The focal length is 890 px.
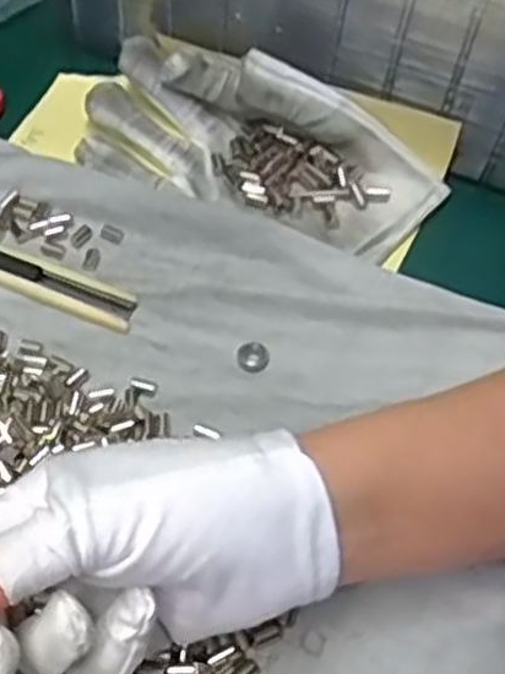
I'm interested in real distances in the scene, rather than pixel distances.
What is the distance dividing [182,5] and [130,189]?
0.091 meters

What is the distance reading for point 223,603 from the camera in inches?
10.70

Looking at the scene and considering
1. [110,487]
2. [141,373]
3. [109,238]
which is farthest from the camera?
[109,238]

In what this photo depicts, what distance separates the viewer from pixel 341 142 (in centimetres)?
45.8

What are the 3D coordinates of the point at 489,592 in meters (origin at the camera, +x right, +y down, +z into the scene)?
(0.089, 0.097, 0.340)

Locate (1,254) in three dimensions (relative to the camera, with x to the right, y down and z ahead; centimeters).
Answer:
(-11.7, -3.8, 41.3)

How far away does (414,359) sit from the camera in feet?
1.312

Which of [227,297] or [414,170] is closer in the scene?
[227,297]

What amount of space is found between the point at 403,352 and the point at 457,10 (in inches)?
5.46

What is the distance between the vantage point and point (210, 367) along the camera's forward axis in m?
0.392

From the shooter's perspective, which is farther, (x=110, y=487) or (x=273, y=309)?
(x=273, y=309)

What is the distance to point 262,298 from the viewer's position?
40.9 cm

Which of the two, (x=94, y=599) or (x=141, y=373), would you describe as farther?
(x=141, y=373)

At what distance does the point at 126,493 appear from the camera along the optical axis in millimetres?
247

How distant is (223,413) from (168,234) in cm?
9.5

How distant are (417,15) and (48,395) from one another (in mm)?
221

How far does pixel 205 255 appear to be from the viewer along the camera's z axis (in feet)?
1.379

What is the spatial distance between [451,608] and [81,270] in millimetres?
217

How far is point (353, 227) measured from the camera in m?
0.440

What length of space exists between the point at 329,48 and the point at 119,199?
0.116 meters

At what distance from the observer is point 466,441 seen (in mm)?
306

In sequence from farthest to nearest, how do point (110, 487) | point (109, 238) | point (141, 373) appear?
point (109, 238) > point (141, 373) > point (110, 487)

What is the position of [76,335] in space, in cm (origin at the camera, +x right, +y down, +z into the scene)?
(-7.8, -0.1, 39.5)
